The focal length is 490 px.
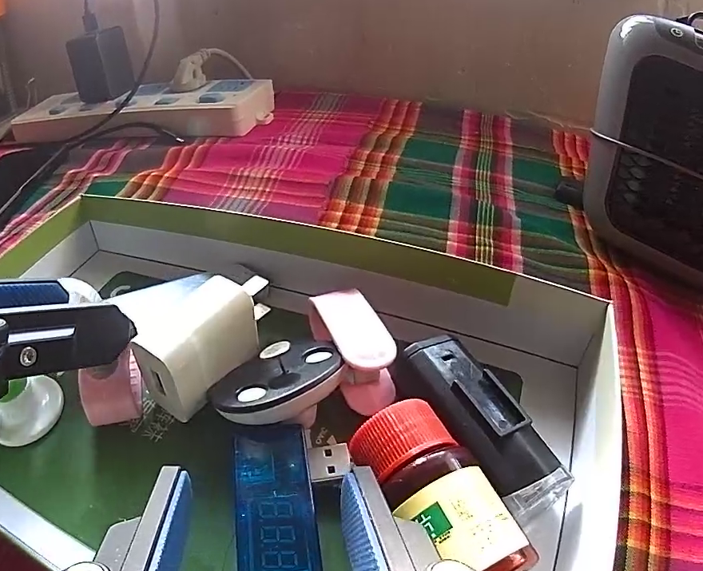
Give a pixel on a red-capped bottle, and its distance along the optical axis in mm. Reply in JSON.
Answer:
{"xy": [442, 485], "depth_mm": 109}

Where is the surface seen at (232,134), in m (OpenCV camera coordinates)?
(-0.085, -0.116, 0.352)

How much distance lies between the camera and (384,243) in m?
0.179

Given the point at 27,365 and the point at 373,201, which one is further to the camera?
the point at 373,201

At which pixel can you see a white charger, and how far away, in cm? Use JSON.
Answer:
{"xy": [190, 341], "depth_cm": 14.4}

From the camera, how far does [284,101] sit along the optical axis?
41.5 cm

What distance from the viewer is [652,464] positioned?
0.149m

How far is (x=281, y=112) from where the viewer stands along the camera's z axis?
1.293 ft

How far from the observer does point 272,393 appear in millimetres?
138

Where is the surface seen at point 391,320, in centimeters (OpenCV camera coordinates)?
(1.5, 1.3, 19.2)

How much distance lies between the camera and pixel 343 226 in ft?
0.834

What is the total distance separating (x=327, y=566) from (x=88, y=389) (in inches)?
3.71

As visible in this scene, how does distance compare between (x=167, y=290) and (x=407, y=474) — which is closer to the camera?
(x=407, y=474)

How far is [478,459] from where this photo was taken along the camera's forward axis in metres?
0.129

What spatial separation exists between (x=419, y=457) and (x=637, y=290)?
173mm

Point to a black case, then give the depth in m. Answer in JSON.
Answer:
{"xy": [486, 413], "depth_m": 0.135}

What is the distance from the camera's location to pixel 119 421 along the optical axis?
14.7 cm

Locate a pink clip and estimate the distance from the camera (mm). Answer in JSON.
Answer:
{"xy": [350, 333], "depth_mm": 157}

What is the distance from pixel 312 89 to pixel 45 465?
394 mm

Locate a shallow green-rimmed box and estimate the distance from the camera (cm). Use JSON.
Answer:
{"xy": [298, 233], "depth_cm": 18.8}

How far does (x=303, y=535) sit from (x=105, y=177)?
279 mm

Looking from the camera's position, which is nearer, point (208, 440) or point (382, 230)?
point (208, 440)

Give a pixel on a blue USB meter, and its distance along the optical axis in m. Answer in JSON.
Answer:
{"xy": [276, 521], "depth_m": 0.115}
